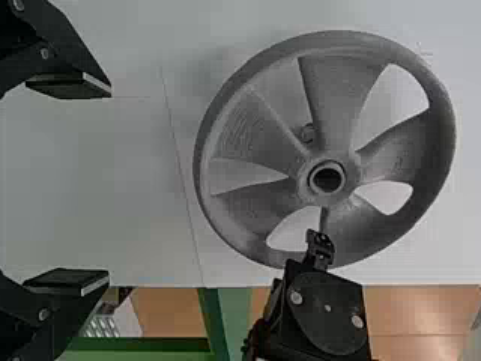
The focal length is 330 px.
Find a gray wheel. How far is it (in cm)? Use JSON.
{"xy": [344, 57], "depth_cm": 28.2}
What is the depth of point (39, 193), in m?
0.521
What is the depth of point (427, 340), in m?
1.349
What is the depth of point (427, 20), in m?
0.369
